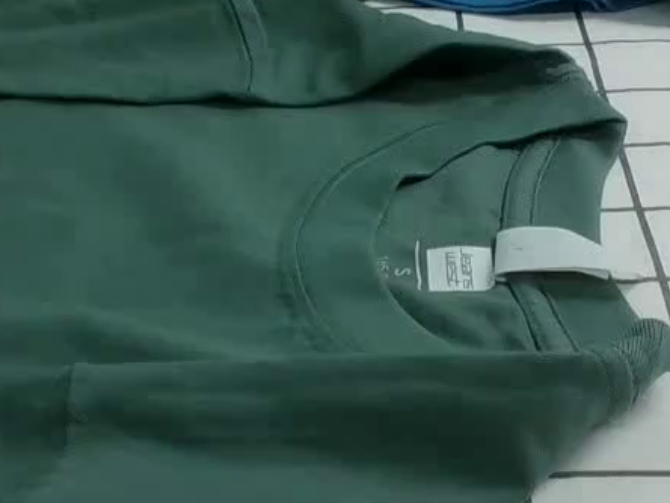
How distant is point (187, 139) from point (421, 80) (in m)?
0.091

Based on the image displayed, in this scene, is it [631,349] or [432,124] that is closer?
[631,349]

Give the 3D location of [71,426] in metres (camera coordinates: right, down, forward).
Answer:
(-0.068, 0.045, 0.351)

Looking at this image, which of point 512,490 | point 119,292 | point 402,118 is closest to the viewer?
point 512,490

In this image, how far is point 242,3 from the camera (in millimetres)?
525

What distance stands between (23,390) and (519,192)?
0.561ft

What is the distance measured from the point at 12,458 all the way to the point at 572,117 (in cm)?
22.7

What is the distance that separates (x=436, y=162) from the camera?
0.458m

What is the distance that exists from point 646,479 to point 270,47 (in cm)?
24.5

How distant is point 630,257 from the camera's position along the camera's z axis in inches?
16.29

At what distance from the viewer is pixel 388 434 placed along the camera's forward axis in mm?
332

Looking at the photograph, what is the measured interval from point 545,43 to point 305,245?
0.165m

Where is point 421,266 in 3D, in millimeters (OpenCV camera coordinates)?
(26, 5, 410)

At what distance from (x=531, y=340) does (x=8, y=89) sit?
0.231m

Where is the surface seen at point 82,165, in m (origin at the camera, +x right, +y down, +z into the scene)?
(-0.086, -0.029, 0.466)

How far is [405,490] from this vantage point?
1.072 ft

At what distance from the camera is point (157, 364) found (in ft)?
1.165

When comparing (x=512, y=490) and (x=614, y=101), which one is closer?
(x=512, y=490)

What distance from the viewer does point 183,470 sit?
0.338 metres

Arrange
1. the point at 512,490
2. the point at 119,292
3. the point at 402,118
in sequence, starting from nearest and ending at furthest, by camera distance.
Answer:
the point at 512,490
the point at 119,292
the point at 402,118

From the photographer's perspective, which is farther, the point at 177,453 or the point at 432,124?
the point at 432,124

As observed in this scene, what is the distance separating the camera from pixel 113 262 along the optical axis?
1.376 feet

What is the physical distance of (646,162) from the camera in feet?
1.504
